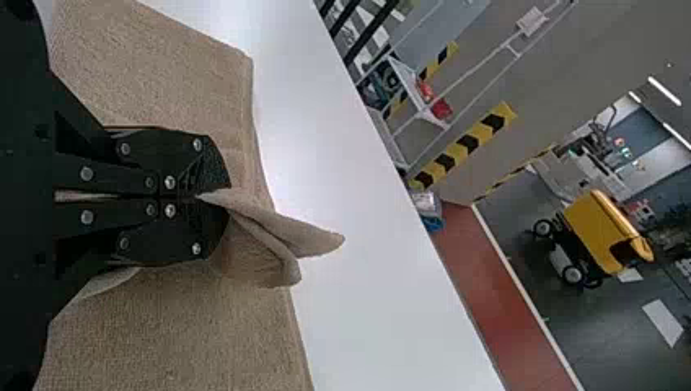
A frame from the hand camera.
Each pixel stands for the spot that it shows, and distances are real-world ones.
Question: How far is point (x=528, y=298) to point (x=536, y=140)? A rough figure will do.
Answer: Around 1.2 metres.

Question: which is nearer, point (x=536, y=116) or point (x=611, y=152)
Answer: Point (x=536, y=116).

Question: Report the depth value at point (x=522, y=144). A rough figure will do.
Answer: Around 2.4 metres.

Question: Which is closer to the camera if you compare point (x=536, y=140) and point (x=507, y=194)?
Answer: Point (x=536, y=140).

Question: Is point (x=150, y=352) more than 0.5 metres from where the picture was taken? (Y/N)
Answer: N.

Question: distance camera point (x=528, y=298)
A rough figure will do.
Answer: Around 2.7 metres.

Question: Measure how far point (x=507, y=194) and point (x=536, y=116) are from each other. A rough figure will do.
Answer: Around 2.1 metres.

